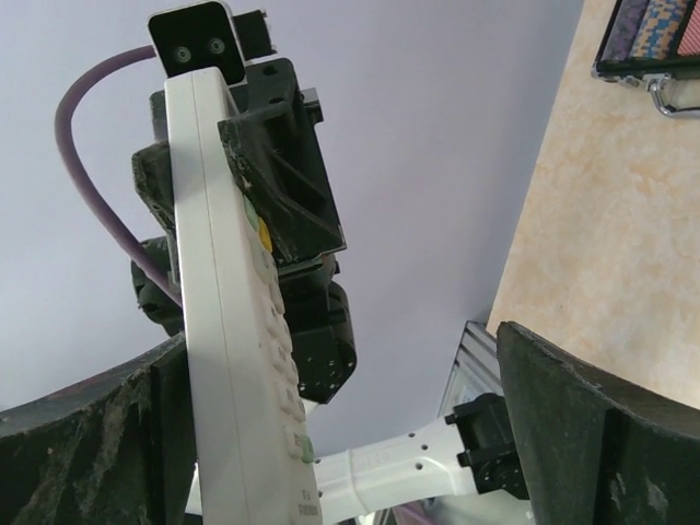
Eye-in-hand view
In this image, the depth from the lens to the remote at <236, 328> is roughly 4.6 inches.
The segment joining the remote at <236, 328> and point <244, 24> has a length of 7.9 inches.
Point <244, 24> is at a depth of 10.0 inches.
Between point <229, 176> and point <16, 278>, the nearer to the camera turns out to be point <229, 176>.
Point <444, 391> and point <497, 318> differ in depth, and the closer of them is point <497, 318>.
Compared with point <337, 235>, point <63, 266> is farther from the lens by 17.6 inches.
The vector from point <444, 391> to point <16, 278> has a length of 26.1 inches.
